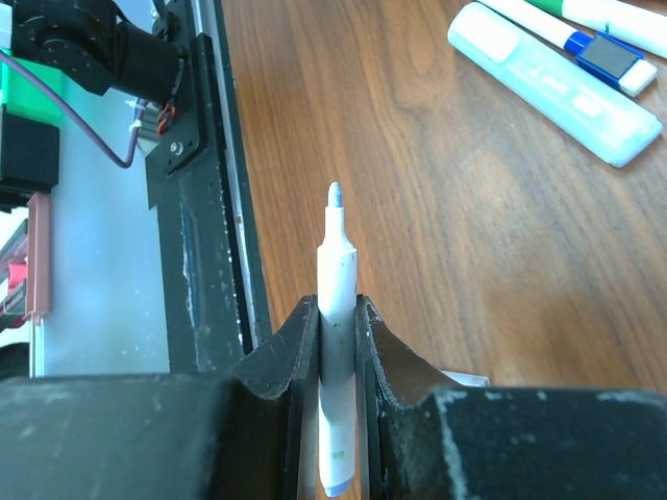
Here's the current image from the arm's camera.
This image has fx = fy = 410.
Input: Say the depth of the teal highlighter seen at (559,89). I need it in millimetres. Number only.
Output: 183
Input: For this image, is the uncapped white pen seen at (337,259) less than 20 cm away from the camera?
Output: yes
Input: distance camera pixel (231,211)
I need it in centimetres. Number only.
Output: 36.8
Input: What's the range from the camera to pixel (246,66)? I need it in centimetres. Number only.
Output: 36.7
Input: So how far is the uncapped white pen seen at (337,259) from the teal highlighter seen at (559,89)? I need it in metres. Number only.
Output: 0.136
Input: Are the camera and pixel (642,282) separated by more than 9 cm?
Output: yes
